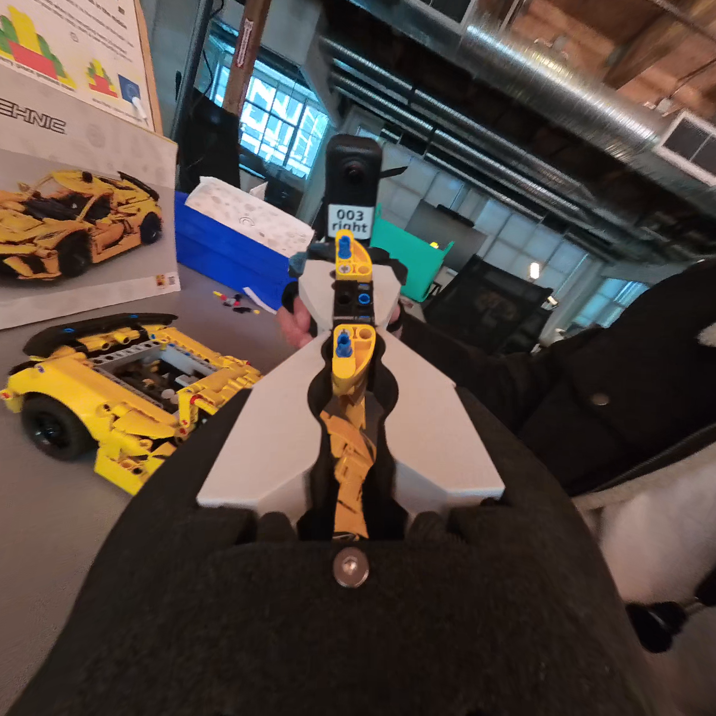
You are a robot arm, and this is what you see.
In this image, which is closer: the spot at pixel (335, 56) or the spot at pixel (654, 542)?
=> Should be the spot at pixel (654, 542).
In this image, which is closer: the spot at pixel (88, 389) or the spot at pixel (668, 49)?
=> Should be the spot at pixel (88, 389).
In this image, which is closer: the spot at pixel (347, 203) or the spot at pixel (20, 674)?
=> Should be the spot at pixel (20, 674).
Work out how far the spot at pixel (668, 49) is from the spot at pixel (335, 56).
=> 164.4 inches or so.
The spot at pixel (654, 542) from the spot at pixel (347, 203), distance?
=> Straight line: 16.2 inches.
